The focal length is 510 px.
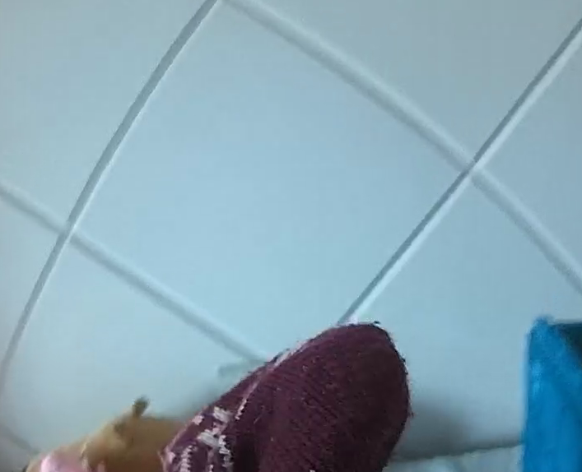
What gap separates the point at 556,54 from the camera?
2.184 feet

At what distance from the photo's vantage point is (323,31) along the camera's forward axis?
0.681 meters

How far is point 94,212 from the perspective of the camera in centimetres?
74.7

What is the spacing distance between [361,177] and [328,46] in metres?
0.195

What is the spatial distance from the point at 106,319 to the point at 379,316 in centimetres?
43.8

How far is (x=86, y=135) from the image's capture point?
72.1 cm

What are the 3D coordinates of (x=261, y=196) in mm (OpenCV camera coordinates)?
(-42, -58, 734)

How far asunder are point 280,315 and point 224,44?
1.364 ft

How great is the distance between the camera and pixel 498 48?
67.2 centimetres

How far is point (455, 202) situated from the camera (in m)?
0.724

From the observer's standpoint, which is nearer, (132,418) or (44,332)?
(132,418)

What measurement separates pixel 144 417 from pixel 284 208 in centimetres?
37.3

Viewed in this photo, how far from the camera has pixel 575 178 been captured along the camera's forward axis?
70.3cm

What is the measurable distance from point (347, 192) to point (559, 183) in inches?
13.02

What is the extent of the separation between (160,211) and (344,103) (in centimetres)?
31.0

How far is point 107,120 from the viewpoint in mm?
716

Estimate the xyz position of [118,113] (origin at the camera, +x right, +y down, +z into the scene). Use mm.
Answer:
(-247, -193, 715)

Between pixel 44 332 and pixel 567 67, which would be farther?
pixel 44 332

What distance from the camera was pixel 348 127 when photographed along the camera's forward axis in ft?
2.329

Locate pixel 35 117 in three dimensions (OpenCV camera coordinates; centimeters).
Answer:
(-38.8, -20.9, 71.6)
